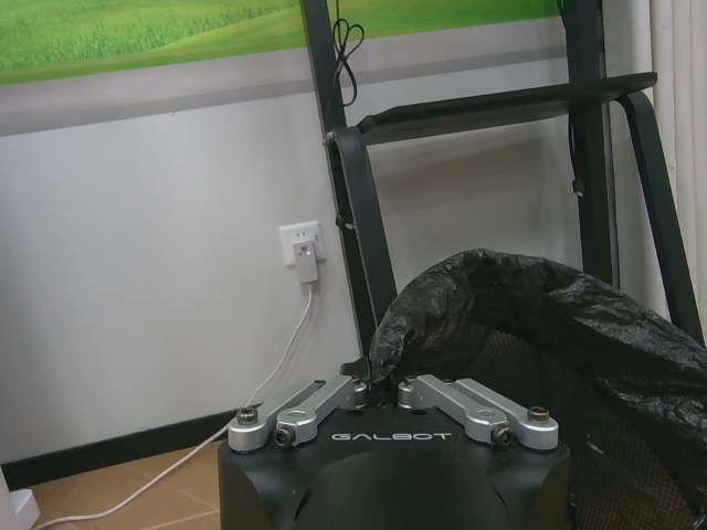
the spot at pixel <77, 243> depth (from camera) (millimeters) = 842
range to the spot at pixel <356, 350> (millimeters) = 968
distance from camera to the spot at pixel <587, 109> (millimeters) = 854
the spot at pixel <204, 316> depth (millimeters) = 907
point-to-point distance the spot at pixel <587, 109>–the spot at pixel <77, 243> (millimeters) = 1034
